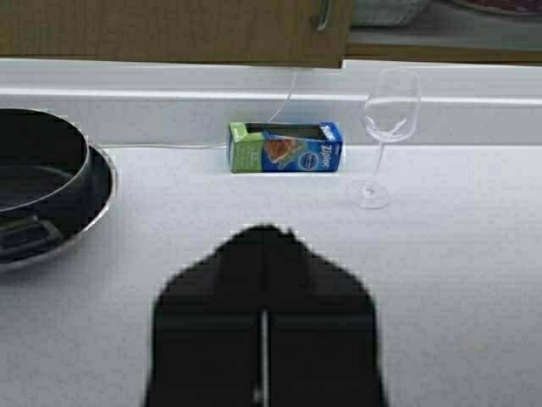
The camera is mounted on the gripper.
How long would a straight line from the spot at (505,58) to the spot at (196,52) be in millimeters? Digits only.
311
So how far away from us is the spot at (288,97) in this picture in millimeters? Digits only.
928
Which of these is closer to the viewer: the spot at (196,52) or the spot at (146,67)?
spot at (196,52)
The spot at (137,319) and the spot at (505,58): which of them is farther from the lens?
spot at (137,319)
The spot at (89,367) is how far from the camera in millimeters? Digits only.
618
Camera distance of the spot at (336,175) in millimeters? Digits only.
934
